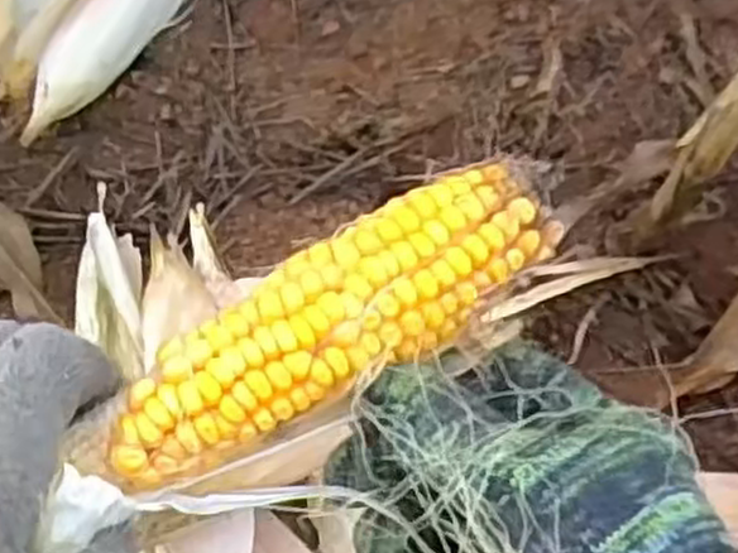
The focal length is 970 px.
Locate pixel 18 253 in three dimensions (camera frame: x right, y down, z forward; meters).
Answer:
(-0.272, -0.019, 0.729)

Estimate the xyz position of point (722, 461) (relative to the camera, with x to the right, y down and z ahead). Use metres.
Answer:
(0.268, 0.145, 0.793)

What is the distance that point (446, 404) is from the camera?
10.60 inches

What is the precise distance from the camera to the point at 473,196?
0.276m

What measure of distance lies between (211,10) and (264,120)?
118mm

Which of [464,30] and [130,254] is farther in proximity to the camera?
[464,30]

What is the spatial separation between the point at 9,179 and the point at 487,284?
2.146 feet

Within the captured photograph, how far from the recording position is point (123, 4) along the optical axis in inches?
32.66

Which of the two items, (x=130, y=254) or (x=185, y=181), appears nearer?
(x=130, y=254)

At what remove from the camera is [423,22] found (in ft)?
2.987

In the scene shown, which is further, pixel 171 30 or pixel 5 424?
pixel 171 30

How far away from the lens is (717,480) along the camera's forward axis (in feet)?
2.366

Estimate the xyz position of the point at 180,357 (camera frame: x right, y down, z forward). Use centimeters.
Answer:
(-5.2, 2.2, 26.3)

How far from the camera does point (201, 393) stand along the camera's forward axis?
0.843 ft

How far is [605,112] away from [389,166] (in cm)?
19.6

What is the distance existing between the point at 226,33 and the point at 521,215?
2.180 feet

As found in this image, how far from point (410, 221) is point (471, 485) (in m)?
0.073

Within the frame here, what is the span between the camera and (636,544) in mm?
241

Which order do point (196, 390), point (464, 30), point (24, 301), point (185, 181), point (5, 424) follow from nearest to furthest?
point (5, 424), point (196, 390), point (24, 301), point (185, 181), point (464, 30)

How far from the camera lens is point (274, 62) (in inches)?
34.92

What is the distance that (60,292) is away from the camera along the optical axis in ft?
2.502

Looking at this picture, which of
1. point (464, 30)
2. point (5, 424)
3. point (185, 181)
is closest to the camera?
point (5, 424)

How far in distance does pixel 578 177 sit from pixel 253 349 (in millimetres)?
625
